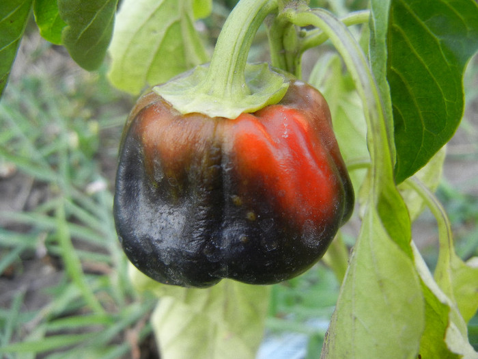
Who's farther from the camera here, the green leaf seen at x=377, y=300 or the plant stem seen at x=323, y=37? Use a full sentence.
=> In terms of distance to the camera, between the green leaf seen at x=377, y=300 and the plant stem seen at x=323, y=37 the larger belongs to the plant stem.
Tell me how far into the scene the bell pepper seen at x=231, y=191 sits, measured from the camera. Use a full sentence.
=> The camera sees the bell pepper seen at x=231, y=191 at a depth of 7.8 in.
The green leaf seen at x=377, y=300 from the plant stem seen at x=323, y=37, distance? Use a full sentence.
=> Going straight from the green leaf seen at x=377, y=300 to the plant stem seen at x=323, y=37 covers 3.6 in.
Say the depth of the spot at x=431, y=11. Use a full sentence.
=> Seen from the camera, the spot at x=431, y=11 lies at a depth of 7.5 in.
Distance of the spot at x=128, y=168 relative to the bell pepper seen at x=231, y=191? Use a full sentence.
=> In the real scene, the bell pepper seen at x=231, y=191 and the spot at x=128, y=168 are separated by 1.4 in, point to point.
